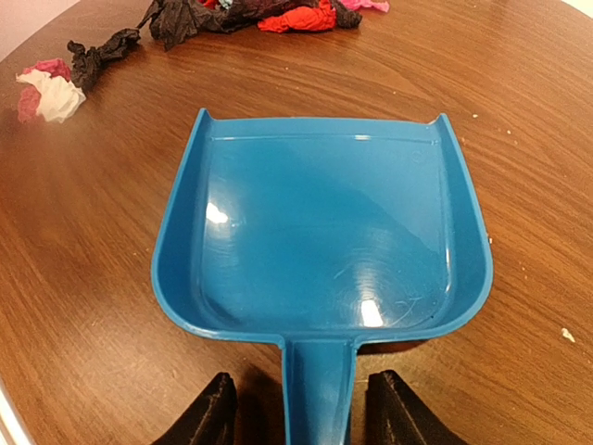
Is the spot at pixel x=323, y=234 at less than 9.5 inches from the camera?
Yes
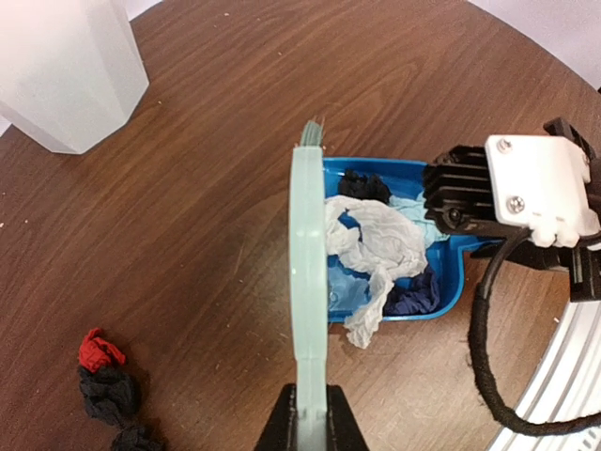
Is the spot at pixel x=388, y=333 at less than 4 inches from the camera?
No
